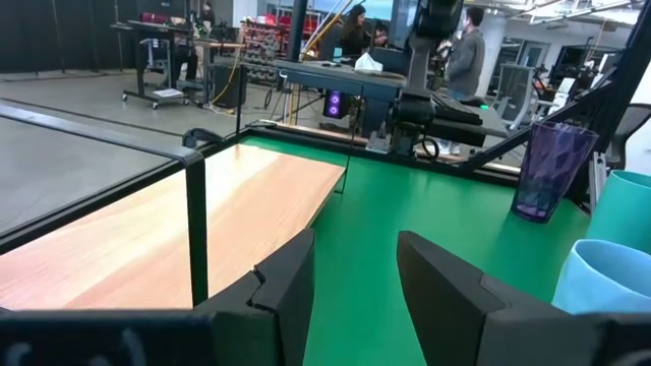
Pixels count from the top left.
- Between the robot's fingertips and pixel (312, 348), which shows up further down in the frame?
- In the frame, pixel (312, 348) appears further down.
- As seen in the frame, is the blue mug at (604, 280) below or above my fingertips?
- In the frame, the blue mug at (604, 280) is below the fingertips.
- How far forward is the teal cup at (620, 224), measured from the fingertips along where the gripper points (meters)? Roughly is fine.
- The teal cup at (620, 224) is 0.24 meters ahead.
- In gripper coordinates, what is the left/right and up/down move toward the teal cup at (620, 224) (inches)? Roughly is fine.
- The gripper should go 13 inches right and 4 inches down.
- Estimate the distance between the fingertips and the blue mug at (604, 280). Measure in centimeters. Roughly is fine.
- Distance is 24 centimeters.
